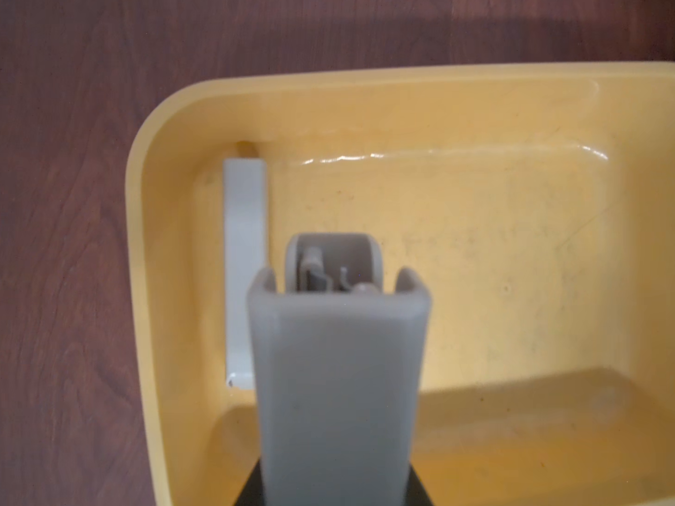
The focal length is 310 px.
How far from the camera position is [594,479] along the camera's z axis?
0.20m

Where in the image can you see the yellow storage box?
(425, 73)

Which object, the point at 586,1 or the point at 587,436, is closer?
the point at 587,436

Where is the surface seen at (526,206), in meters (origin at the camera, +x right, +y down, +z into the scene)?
(0.151, -0.034, 0.250)

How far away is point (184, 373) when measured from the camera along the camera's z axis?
19.3 cm

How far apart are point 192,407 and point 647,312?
351 mm

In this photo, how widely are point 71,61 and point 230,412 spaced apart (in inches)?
10.70

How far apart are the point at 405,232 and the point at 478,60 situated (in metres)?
0.14

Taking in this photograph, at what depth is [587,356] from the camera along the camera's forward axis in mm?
254

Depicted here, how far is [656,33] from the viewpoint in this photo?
0.26 meters

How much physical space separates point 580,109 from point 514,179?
0.06 metres

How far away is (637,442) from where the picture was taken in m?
0.22

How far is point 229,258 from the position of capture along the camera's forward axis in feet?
0.65

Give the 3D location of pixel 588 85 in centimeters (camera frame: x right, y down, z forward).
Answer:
(15.6, -9.8, 19.5)

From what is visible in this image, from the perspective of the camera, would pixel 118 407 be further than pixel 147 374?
Yes

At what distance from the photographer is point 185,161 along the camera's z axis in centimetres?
20.3

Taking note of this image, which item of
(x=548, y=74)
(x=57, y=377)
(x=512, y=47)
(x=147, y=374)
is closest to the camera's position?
(x=147, y=374)

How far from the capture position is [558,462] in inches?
8.53
